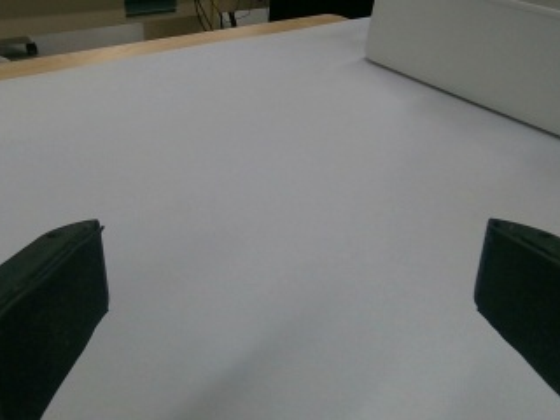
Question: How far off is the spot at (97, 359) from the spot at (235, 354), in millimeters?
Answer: 56 mm

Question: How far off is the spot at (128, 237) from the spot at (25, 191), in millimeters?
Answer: 76 mm

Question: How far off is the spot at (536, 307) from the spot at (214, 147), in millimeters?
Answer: 229 mm

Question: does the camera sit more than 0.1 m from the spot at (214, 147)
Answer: Yes

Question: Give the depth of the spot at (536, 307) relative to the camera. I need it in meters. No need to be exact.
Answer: 0.08 m

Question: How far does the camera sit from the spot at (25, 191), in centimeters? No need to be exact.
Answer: 21 cm

